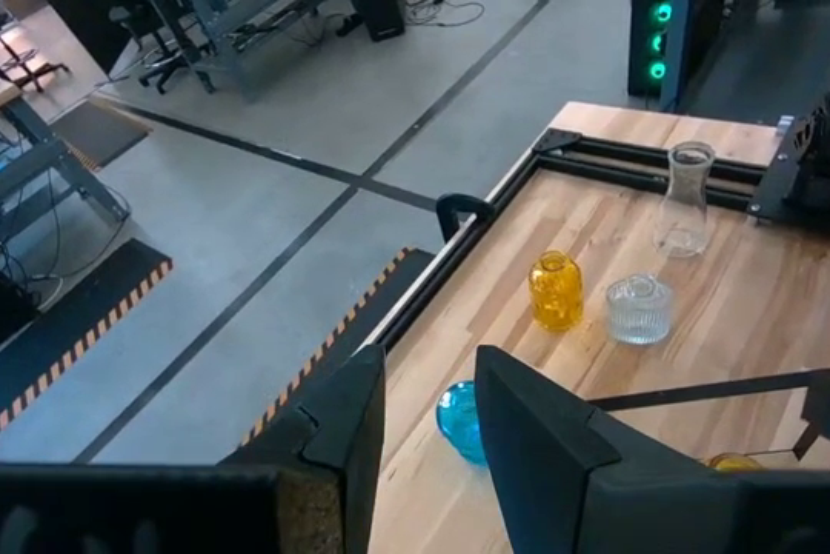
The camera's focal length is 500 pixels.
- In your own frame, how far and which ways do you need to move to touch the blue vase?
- right 5.4 centimetres, down 23.7 centimetres, forward 31.7 centimetres
